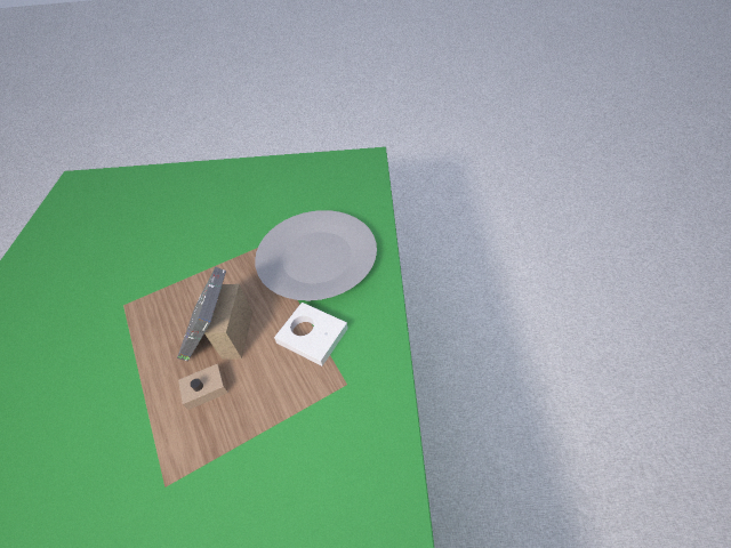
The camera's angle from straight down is 40 deg.
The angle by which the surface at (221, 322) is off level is 1 deg.
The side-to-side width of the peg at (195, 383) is 0.017 meters.
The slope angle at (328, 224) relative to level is 18 deg.
